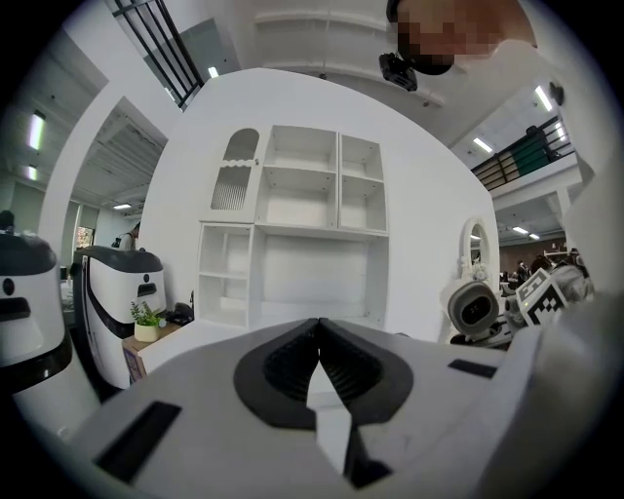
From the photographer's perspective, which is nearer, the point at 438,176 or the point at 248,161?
the point at 248,161

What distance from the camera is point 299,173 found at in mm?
760

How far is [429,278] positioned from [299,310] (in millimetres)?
1010

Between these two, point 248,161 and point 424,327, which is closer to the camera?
point 248,161

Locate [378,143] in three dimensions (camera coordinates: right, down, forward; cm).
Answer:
(41.0, -67.5, 79.1)

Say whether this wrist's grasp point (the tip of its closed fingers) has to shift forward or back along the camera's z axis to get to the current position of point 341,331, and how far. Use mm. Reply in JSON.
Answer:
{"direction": "back", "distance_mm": 23}

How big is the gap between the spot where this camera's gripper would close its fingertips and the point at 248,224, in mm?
650

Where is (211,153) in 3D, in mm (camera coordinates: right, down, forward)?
(-899, -817, 983)

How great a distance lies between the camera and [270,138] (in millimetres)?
726

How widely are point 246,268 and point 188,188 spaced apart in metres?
0.870

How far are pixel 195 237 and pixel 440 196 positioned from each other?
81.60 inches

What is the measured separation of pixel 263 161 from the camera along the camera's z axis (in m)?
0.681

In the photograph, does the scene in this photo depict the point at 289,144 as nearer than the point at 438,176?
Yes

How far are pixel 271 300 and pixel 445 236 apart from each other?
1.476 meters

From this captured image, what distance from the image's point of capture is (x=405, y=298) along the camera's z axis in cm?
93.9

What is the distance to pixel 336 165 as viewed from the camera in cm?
74.1

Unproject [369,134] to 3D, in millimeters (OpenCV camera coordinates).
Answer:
(471, -1003, 1059)

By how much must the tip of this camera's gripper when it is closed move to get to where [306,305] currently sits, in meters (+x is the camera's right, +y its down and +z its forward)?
(-0.062, 0.307, 0.770)

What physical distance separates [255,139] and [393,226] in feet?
3.436

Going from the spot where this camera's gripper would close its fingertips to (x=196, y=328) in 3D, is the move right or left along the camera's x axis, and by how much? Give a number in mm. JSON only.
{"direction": "left", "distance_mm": 546}

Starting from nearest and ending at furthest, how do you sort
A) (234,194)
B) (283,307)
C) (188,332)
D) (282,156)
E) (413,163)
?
(188,332) → (234,194) → (283,307) → (282,156) → (413,163)

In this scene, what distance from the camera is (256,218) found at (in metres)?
0.686

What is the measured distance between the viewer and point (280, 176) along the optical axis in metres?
0.790

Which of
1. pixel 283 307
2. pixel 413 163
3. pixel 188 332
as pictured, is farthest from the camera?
pixel 413 163

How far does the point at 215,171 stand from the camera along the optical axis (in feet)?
2.120

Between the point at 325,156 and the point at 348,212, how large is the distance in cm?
46.3

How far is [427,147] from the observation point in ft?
3.674
